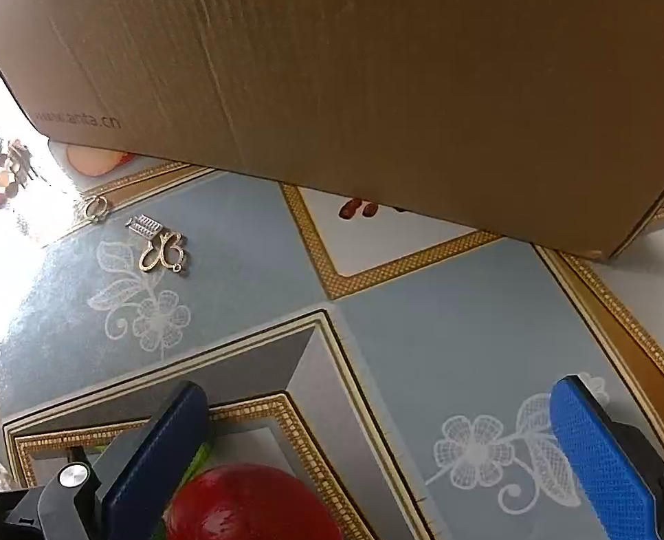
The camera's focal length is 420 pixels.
Now determine: the box @ column 370, row 59 or the point at column 53, row 383, which is farther from the camera?

The point at column 53, row 383

Let me know the depth of the point at column 379, row 511. No need to be exact.

9cm

For this image, is the point at column 231, row 16 less than 16cm away from the camera?

Yep

Find the distance between the point at column 223, row 479 and the camera. No need to be exact.

9cm

How far does the point at column 403, row 417 lie from the point of view of this shot? No need to be exact.

10cm

Please tell me the depth of the point at column 170, row 31 as seen from the camera. No need to be exact.

10cm

Work out how far the point at column 53, row 383 is from the box @ column 370, row 59. No need to be exact.

13cm

